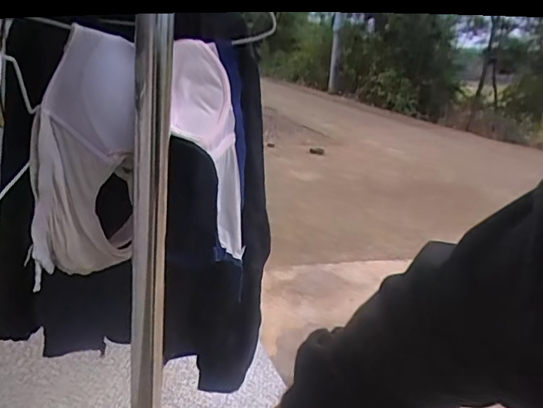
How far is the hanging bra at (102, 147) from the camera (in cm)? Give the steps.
Opposite edges: (80, 25), (80, 275)
Actual span ≈ 35.6 cm
Apparent span = 275 - 25 = 250 px
Focal length ≈ 510 px
Depth = focal length × actual span / apparent span = 510 × 35.6 / 250 = 72.6 cm
